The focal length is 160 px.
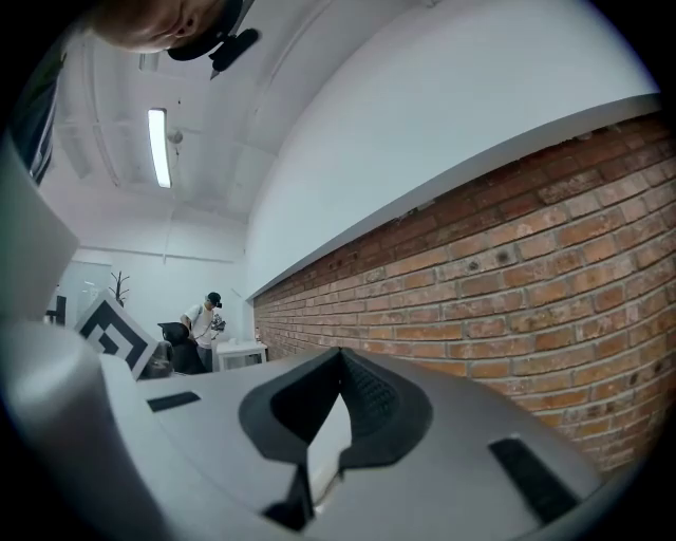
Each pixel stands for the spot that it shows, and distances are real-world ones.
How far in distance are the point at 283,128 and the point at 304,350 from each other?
7.892ft

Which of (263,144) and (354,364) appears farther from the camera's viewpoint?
(263,144)

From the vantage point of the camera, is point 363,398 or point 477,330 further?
point 477,330

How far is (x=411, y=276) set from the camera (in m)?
0.530

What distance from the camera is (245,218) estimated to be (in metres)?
3.070

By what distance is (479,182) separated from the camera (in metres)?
0.358

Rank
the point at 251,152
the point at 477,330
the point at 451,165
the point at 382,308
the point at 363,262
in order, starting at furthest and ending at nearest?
the point at 251,152 > the point at 363,262 > the point at 382,308 > the point at 477,330 > the point at 451,165

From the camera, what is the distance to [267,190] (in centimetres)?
188.3

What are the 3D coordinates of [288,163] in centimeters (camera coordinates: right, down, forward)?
(-48.3, -101.2, 132.0)

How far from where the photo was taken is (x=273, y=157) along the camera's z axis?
1.917 m

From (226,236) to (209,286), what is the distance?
1046 mm

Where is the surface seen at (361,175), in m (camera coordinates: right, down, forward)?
(0.084, -0.356, 0.554)

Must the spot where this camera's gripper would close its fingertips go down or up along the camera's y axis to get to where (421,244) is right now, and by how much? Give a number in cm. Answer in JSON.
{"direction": "up", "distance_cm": 13.8}

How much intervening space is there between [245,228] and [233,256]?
2.200 ft

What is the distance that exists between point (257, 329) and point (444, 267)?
2611mm

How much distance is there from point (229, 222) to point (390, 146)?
3.465m

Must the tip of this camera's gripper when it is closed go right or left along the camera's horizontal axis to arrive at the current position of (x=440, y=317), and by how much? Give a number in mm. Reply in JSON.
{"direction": "right", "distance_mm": 320}

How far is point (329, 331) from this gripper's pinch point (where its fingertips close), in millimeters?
812

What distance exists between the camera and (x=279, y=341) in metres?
1.458

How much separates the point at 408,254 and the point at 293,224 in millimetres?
772

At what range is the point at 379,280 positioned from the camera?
0.634 m

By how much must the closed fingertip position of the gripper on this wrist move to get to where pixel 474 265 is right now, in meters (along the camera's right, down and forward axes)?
(0.391, -0.063, 0.268)

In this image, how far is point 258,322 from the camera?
7.325ft

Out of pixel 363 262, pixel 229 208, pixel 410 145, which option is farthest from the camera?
pixel 229 208

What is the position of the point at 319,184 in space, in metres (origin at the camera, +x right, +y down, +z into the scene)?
(-0.108, -0.459, 0.798)

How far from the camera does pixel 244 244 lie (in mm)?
2907

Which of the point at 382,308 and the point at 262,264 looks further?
the point at 262,264
